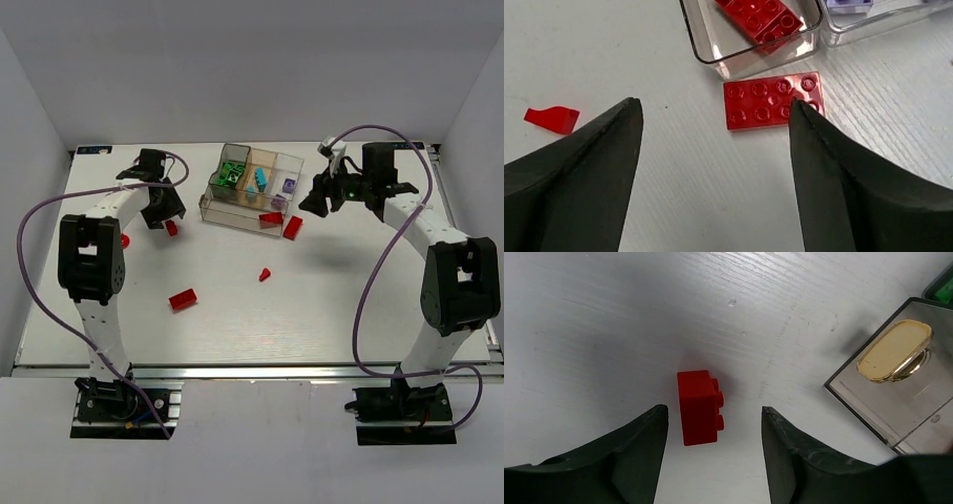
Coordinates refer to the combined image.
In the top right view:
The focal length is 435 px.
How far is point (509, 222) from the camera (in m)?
0.06
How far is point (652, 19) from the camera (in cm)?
33.0
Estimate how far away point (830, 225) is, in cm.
8.9
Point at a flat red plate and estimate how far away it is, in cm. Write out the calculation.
Position in the image: (771, 101)
Edge pixels: (725, 107), (821, 96)
Span in pixels = √((821 - 725)² + (107 - 96)²) = 97 px
Real span ≈ 6.3 cm
Depth = focal length · real span / span in pixels = 435 · 6.3 / 97 = 28.3 cm
